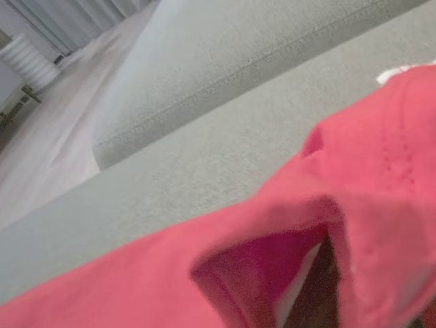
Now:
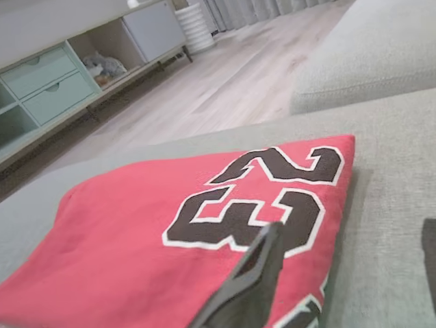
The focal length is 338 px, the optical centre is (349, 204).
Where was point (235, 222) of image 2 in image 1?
out of view
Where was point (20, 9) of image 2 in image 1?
out of view
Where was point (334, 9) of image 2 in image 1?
out of view
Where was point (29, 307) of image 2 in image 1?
out of view
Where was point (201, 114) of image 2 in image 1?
[61, 164]
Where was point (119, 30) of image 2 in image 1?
out of view
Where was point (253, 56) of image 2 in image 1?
[104, 76]
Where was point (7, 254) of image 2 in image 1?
out of view
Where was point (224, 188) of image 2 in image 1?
out of view
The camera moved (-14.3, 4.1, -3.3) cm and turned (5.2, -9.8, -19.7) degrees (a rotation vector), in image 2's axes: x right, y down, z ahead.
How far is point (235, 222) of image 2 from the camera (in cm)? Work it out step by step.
Match in image 1: out of view, so can't triangulate
Depth ≈ 15.7 cm
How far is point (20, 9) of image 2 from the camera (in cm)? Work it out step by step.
Match in image 1: out of view, so can't triangulate
Depth ≈ 187.7 cm
